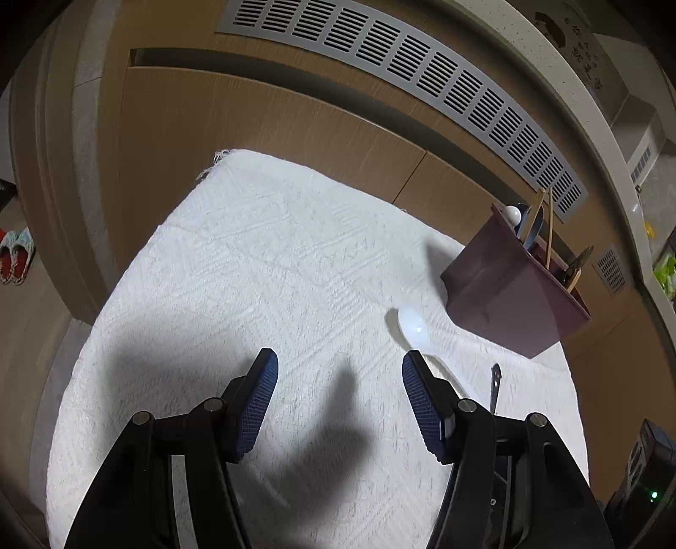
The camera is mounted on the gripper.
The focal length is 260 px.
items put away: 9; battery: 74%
Camera distance of the grey vent grille at <423, 80>? Use inches.
=> about 8.3 inches
Check whether the distance from the camera to pixel <519, 316> exceeds 5.8 inches. (Y/N)
=> Y
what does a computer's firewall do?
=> blocks unwanted network traffic
depth of pixel <188, 115>
Use inches.
=> about 9.5 inches
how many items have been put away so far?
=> 9 items
What's the z-distance of pixel <478, 112> from the camera? Use inches.
=> about 9.0 inches
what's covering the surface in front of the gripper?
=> a white textured cloth
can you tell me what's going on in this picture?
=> a black two-fingered gripper is held over a white cloth with a white spoon and a tilted purple container of utensils on it, next to wood-look cabinets.
